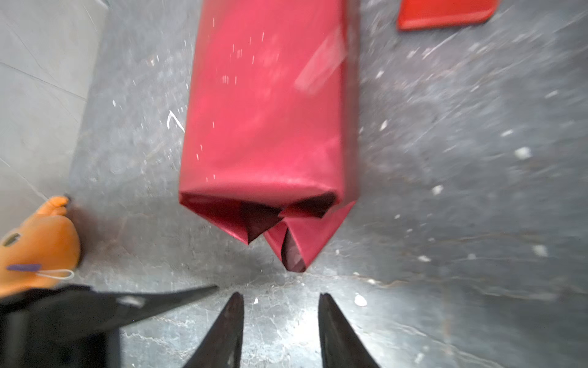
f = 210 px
[request] Work out how far point (437,73) is from the camera's viewpoint. In inches, please. No need to be exact.
[reply] 6 inches
[request] Which is more close to camera, point (42,126) or point (55,309)?
[reply] Point (55,309)
[request] Find the distance between point (55,309) and point (361,253). In inches, please. No need to be exact.
[reply] 8 inches
[request] distance from camera to point (361,253) (inches)? No need to be exact.
[reply] 7 inches
[request] Would you say point (277,322) is behind point (139,247), depth-wise, from the camera's view? (Y/N)
[reply] N
[request] does point (327,330) sit further than 2 inches away from the lens
(Y/N)
[reply] Y
